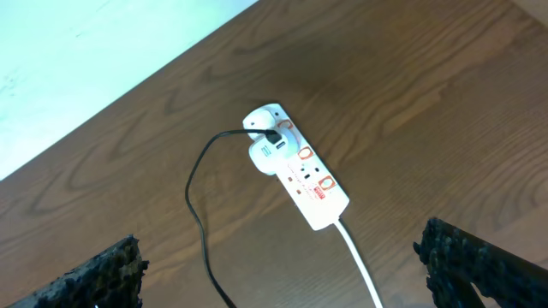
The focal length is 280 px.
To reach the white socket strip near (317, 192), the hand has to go right.
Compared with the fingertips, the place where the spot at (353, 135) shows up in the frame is higher.
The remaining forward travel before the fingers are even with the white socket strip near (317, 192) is 10.3 in.
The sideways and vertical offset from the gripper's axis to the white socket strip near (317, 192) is 2.5 in right and 5.6 in down.
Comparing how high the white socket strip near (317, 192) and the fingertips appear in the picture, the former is higher.
